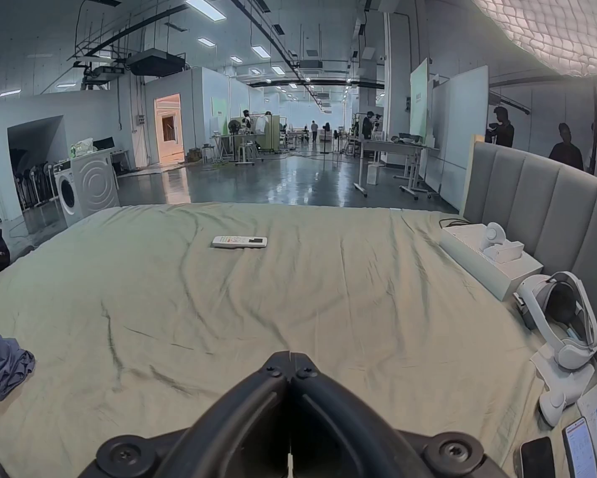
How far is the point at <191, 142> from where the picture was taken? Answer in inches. around 249.4 in
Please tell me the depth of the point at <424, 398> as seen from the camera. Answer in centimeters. around 25.7 cm
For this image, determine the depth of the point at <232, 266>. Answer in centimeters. around 56.4 cm
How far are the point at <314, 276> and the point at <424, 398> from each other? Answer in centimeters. around 33.9 cm
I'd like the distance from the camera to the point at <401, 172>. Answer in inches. around 192.1 in
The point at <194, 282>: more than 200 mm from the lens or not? yes
